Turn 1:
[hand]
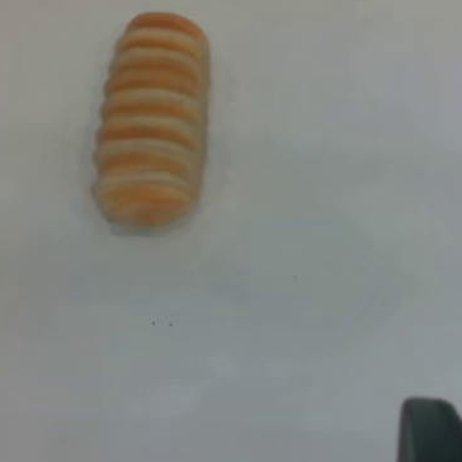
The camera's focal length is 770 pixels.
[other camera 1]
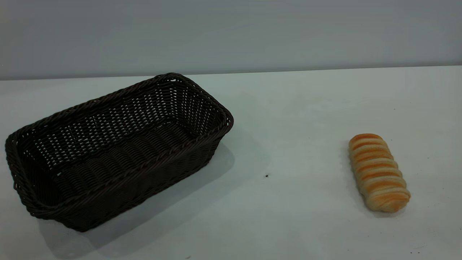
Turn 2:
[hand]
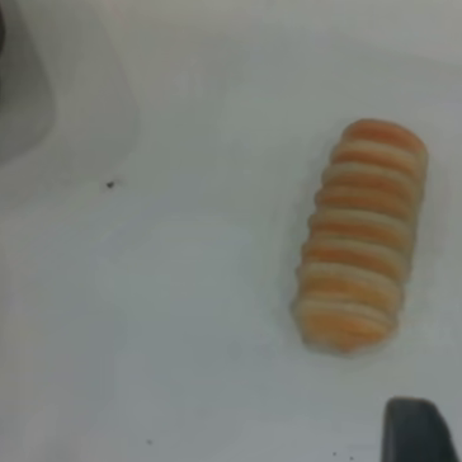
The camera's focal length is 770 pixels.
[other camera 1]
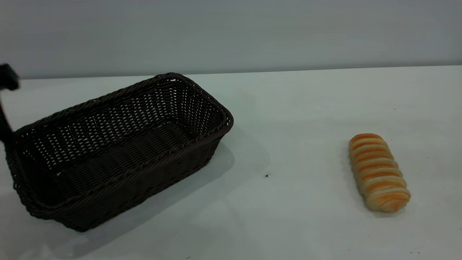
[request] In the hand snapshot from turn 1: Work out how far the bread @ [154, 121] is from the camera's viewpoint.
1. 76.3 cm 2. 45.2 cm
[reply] 2
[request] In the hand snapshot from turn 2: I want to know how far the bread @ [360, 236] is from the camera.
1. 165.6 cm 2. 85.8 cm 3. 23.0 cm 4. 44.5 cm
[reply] 4
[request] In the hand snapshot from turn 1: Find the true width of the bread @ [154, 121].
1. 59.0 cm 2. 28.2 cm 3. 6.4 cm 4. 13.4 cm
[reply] 3
